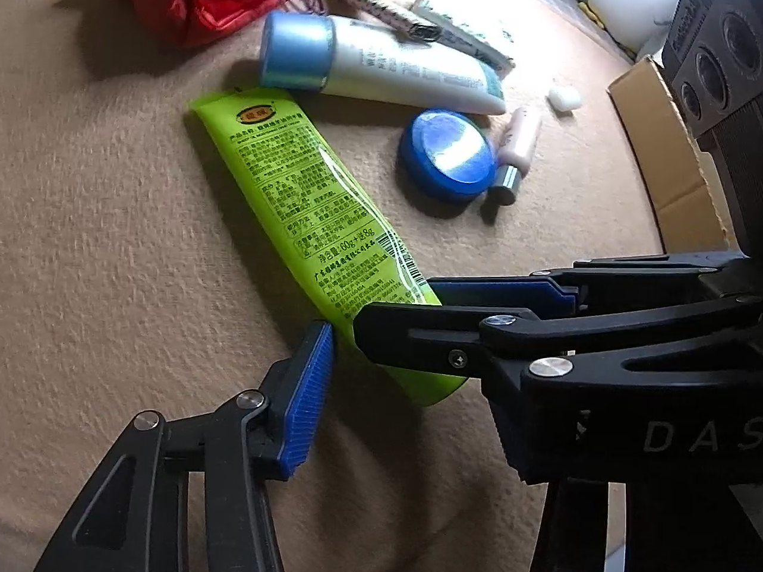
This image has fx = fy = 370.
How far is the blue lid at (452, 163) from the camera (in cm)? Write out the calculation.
Physical size ≈ 4.9 cm
Edge pixels: (419, 114), (475, 197)
Apparent size = sqrt((475 - 419)^2 + (197 - 114)^2) = 100 px
Depth = focal length * physical size / apparent size = 370 * 4.9 / 100 = 18.1 cm
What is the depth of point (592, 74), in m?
0.33
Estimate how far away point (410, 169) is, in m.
0.17
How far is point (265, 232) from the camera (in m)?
0.13
